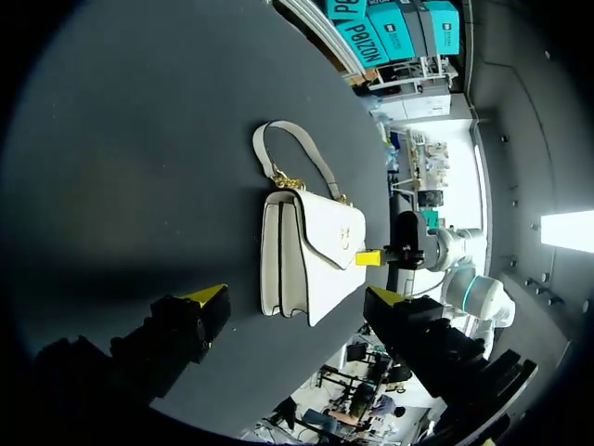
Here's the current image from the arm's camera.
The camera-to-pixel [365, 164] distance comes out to 0.51 m.
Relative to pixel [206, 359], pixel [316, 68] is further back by 0.18 m.
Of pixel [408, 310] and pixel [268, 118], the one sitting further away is pixel [268, 118].
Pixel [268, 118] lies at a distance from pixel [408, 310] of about 0.23 m.
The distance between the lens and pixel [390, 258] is 0.30 m.
